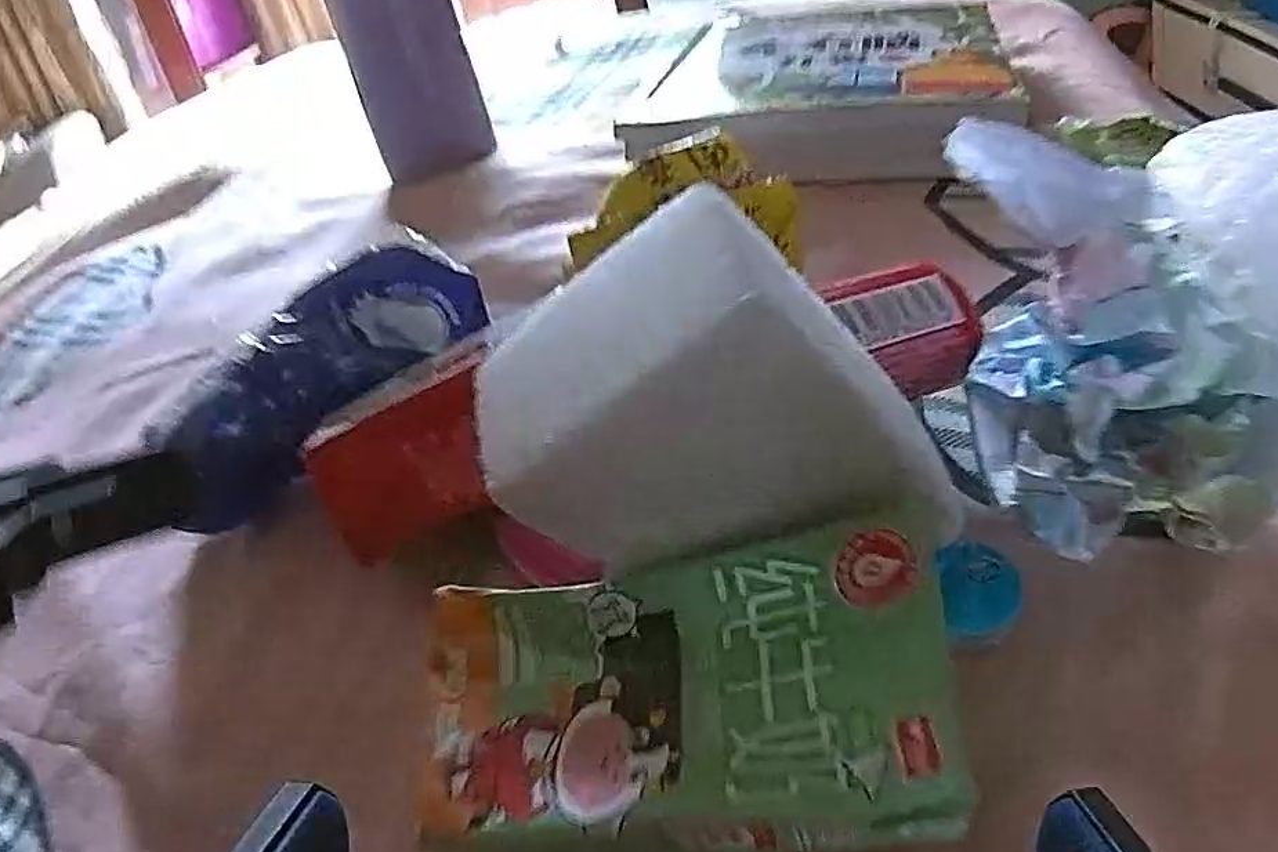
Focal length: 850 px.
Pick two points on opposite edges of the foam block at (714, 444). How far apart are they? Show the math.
Real size ≈ 5.1 cm
Edges: (580, 553), (851, 335)
Apparent size = √((851 − 580)² + (553 − 335)²) = 348 px
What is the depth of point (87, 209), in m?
1.246
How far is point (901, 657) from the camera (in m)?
0.119
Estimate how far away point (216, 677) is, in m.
0.191
